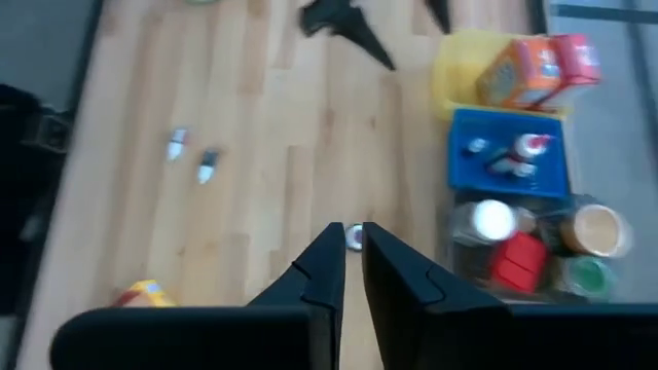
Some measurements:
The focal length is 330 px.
**Question:** camera-to-point (x=596, y=99) minus camera-to-point (x=104, y=110)? Round it. Don't use digits.
**Answer:** one hundred one centimetres

**Question:** quick check: point (x=206, y=101) or point (x=150, y=297) closer to cam?
**Answer:** point (x=150, y=297)

**Question:** In this picture, how far from the camera is point (x=184, y=235)? Round it. Don't use digits.
**Answer:** forty-six centimetres

**Question:** Find the distance between point (x=239, y=272) and the camera. Round it. Don't use digits.
**Answer:** forty-six centimetres

**Question:** Distance of point (x=184, y=235) relative to point (x=206, y=101)? Round it. Don't use digits.
**Answer:** twenty-one centimetres

**Question:** How far is point (x=314, y=261) from me, looking through this camera? Round it. Don't use digits.
**Answer:** eight centimetres

